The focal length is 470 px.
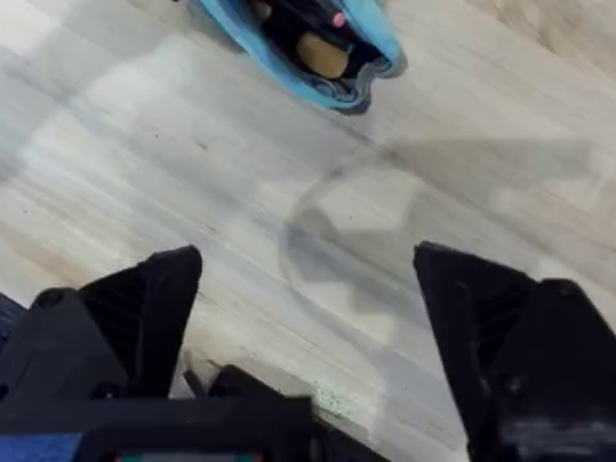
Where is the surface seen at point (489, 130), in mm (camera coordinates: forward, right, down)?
(387, 150, -83)

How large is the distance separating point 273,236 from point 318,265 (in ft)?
0.158

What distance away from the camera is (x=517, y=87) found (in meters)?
0.378

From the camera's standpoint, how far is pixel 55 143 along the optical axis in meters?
0.439

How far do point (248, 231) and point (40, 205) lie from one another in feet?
0.679

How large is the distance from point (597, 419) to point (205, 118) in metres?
0.380

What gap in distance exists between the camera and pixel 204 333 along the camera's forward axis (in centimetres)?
45.5

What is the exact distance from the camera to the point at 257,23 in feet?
1.199

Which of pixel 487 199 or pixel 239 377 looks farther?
pixel 239 377

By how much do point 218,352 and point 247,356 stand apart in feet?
0.092

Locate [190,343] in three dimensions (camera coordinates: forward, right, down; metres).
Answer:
(0.459, -0.115, 0.110)

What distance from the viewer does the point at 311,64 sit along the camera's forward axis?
0.367 m

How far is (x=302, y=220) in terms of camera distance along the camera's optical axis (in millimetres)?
422

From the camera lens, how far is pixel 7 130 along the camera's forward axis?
1.451 feet

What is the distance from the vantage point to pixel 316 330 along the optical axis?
0.440m

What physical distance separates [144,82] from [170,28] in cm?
5.2

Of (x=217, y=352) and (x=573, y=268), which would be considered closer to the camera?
(x=573, y=268)

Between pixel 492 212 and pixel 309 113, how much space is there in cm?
17.7

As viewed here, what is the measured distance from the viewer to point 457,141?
0.392 m

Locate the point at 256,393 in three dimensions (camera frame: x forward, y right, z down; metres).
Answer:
(0.449, -0.049, 0.155)

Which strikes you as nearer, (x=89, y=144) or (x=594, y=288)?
(x=594, y=288)
